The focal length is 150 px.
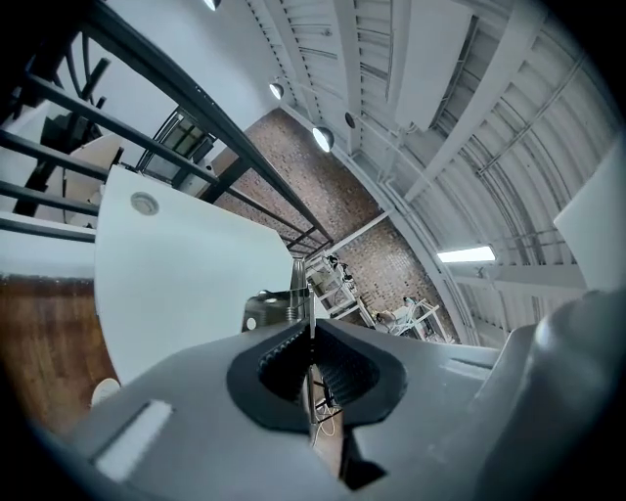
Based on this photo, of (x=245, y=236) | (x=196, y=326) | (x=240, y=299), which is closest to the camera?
(x=196, y=326)

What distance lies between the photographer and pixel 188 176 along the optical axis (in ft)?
14.558

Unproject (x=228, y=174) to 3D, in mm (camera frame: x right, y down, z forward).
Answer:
(-375, -331, 574)

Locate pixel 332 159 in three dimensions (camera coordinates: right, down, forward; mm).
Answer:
(578, -2527, 3796)

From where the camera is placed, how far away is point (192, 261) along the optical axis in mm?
272

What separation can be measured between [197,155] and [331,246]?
589.4cm

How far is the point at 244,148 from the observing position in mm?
491

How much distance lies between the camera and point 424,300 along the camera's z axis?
2.854 m

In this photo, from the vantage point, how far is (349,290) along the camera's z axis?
7.260ft

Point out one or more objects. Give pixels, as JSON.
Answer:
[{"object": "clip", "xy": [297, 294]}]

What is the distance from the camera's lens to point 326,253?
2473 mm

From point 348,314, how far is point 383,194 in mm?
2978

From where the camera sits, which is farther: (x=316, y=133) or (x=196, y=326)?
(x=316, y=133)

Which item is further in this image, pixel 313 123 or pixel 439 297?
pixel 313 123

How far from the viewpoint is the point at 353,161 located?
3427 millimetres

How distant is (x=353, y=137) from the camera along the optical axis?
2.944 meters

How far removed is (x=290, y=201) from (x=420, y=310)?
3680mm

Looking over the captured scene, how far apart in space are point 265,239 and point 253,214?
379.7 cm
